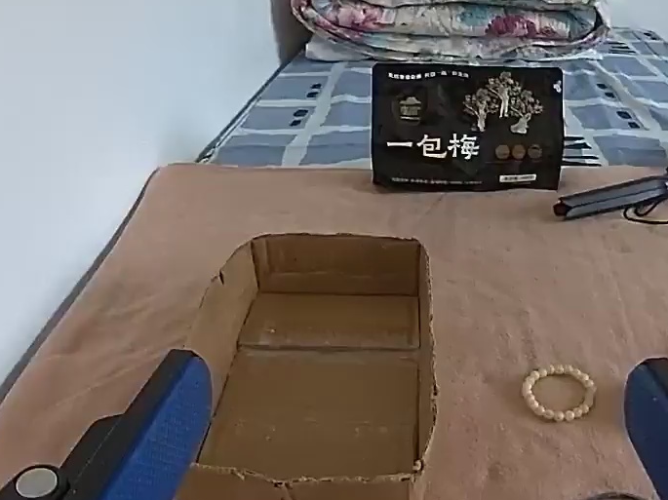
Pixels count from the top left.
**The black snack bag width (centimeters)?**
roughly 14.7 cm

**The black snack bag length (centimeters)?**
roughly 23.3 cm

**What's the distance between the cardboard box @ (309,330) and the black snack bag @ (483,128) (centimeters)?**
roughly 34.1 cm

